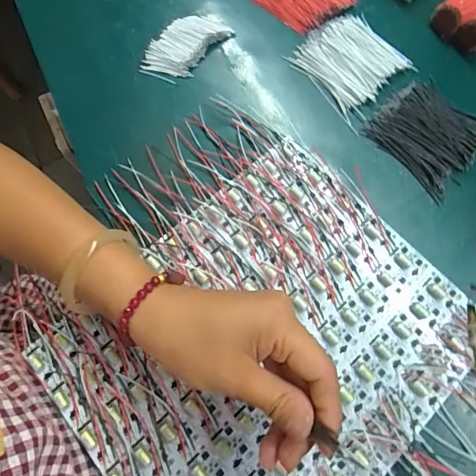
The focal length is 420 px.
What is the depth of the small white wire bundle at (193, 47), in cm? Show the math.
Edges: (152, 75), (216, 16)
Actual size ≈ 9.2 cm
Size in pixels = √((216 − 152)² + (75 − 16)²) = 87 px
Distance = focal length × actual size ÷ size in pixels = 420 × 9.2 ÷ 87 = 44.4 cm
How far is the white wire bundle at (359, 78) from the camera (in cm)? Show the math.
Edges: (309, 32), (375, 101)
Actual size ≈ 9.9 cm
Size in pixels = √((375 − 309)² + (101 − 32)²) = 95 px
Distance = focal length × actual size ÷ size in pixels = 420 × 9.9 ÷ 95 = 43.8 cm
